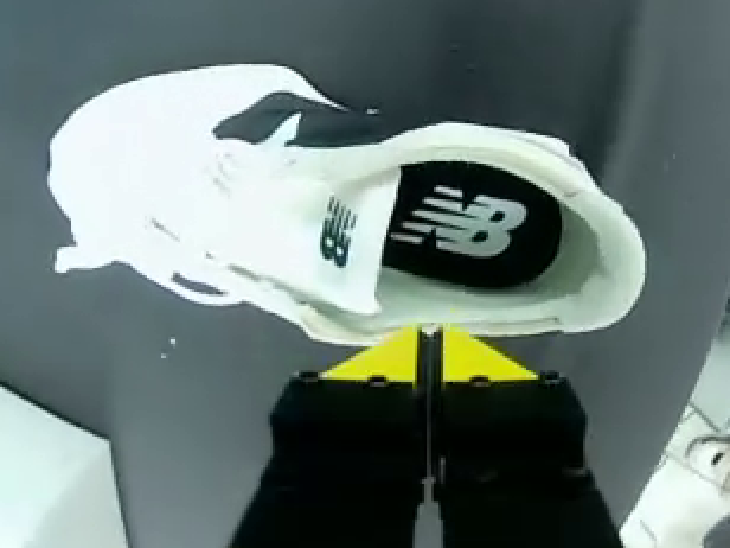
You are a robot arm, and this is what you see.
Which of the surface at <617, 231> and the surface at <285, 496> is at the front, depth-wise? The surface at <285, 496>.
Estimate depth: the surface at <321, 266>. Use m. Approximately 0.177 m.
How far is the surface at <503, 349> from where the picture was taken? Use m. Approximately 0.291 m.
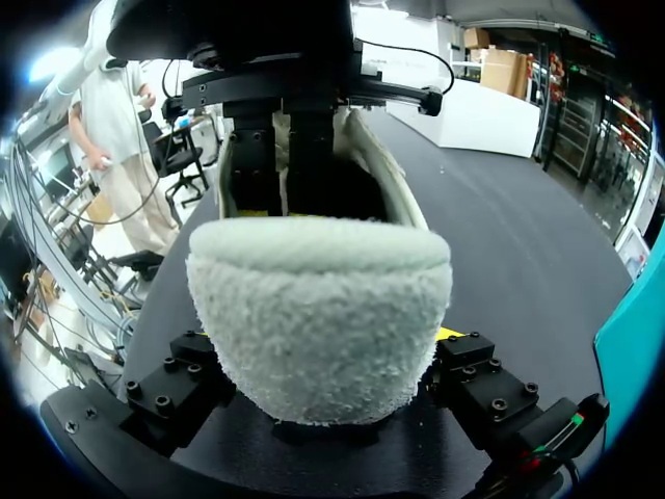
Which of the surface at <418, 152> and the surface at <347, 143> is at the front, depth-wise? The surface at <347, 143>.
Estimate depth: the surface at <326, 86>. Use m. Approximately 0.076 m.
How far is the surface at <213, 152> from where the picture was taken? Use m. Approximately 1.792 m.
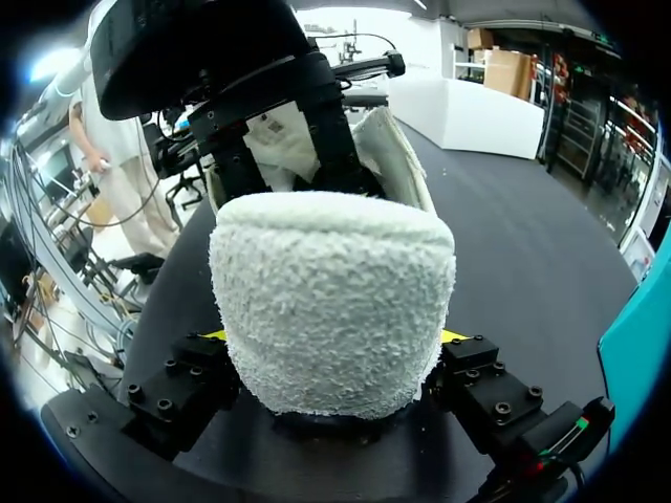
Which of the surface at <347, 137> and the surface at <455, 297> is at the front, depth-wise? The surface at <347, 137>.
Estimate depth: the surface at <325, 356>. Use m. Approximately 0.051 m.
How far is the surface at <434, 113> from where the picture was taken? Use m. Approximately 0.352 m.
